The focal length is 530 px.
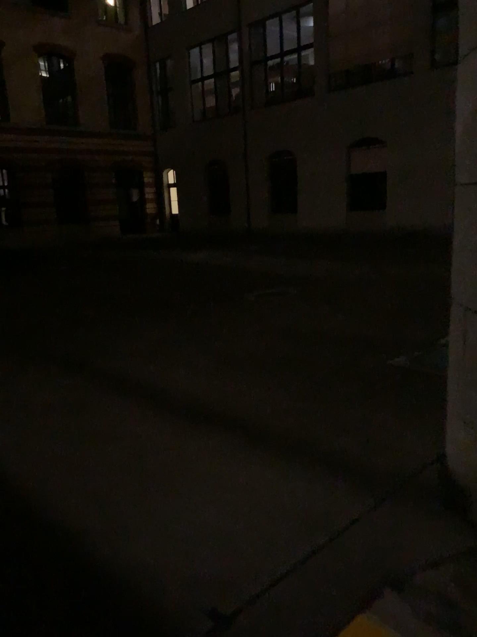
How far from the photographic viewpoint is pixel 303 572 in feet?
6.79

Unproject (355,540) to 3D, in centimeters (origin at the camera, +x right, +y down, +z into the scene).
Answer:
(50, 97, 224)

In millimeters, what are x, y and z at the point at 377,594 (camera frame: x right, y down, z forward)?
(512, 1032, 1931)

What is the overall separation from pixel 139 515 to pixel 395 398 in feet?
6.64

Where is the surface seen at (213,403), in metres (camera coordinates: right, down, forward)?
(-0.18, 0.69, 3.98)

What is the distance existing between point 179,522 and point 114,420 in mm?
1462

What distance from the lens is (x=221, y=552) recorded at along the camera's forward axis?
87.4 inches

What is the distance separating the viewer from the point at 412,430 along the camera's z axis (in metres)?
3.22

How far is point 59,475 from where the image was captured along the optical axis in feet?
9.92

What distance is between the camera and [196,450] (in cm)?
320

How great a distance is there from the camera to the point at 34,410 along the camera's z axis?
408 cm

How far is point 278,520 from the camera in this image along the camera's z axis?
95.4 inches

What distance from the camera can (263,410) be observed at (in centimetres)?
376

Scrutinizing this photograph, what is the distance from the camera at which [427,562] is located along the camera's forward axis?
81.7 inches
